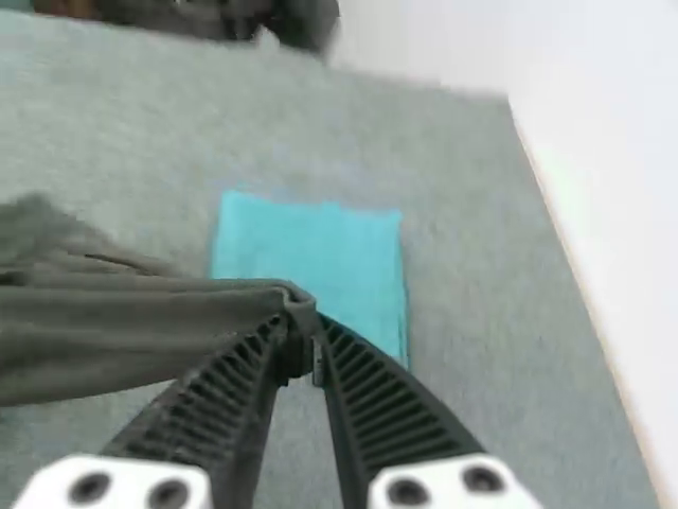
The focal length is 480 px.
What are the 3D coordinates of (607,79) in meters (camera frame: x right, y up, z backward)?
(0.280, 0.172, -0.493)

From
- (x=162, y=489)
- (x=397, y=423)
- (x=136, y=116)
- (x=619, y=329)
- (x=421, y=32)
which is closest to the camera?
(x=162, y=489)

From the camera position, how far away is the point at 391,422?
3.67 inches

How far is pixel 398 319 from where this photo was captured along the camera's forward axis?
415 millimetres

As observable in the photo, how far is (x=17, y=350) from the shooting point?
21.8cm

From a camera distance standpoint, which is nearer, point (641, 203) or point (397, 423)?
point (397, 423)

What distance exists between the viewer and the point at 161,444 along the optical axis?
8.4 centimetres

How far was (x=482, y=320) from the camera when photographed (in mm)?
441

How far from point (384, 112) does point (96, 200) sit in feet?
0.988

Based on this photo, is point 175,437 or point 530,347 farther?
point 530,347

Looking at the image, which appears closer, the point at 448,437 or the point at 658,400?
the point at 448,437

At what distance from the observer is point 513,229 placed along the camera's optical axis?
502 mm

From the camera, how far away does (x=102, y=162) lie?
40.1cm

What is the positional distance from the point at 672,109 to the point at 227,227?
0.411m

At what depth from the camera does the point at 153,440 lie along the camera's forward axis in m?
0.085

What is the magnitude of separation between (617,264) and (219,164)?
1.339ft

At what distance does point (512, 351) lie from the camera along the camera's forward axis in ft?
1.429

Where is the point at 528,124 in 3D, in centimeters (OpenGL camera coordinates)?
(24.3, 15.3, -60.2)

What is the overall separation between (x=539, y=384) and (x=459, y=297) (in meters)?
0.102

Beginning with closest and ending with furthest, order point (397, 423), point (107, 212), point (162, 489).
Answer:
point (162, 489), point (397, 423), point (107, 212)

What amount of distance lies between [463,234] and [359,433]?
41.2 centimetres

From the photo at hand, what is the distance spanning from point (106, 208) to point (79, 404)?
0.493 feet

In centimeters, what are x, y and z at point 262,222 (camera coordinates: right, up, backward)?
(-6.2, 2.2, -41.9)
